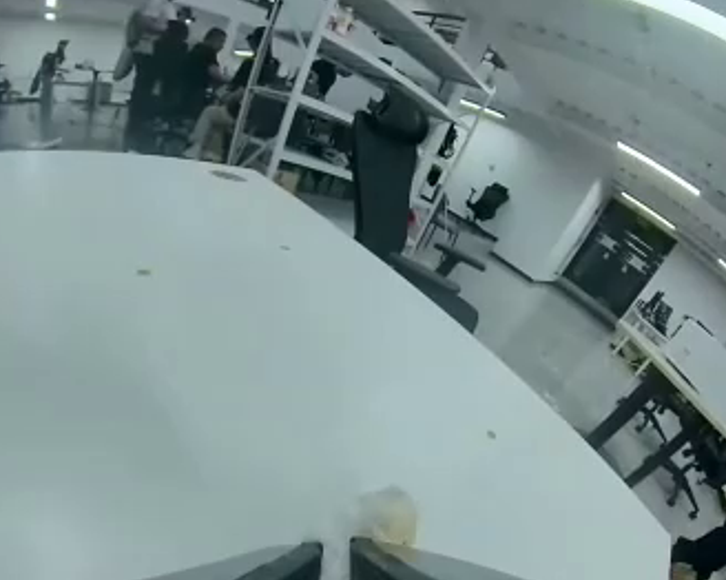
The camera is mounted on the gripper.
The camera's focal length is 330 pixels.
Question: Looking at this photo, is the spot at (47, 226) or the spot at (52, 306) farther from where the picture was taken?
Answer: spot at (47, 226)

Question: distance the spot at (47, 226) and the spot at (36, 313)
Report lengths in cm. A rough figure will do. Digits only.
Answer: 13

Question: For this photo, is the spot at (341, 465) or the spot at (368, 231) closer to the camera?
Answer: spot at (341, 465)

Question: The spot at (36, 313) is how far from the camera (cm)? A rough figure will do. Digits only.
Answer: 14

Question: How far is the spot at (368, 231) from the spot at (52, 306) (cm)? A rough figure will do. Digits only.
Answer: 110

